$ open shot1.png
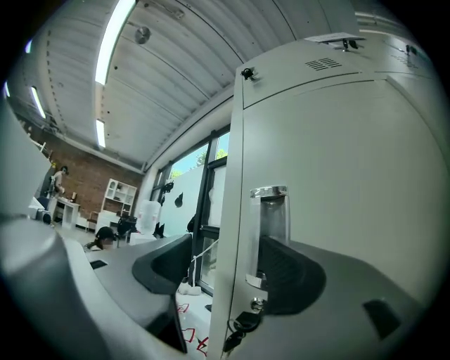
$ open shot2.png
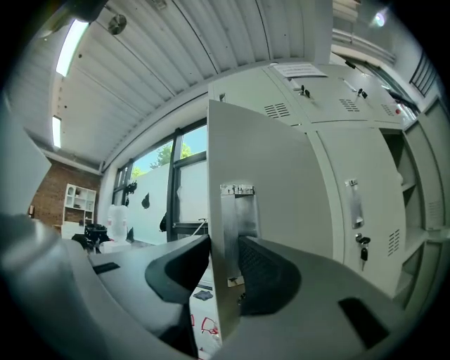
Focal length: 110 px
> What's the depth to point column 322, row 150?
about 20 cm
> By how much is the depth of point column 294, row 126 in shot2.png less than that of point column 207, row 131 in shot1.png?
150 cm
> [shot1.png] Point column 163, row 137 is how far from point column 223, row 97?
about 176 cm
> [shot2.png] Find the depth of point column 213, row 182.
about 11 cm
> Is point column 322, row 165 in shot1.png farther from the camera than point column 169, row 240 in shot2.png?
no
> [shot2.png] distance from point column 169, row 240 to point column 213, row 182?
about 140 cm
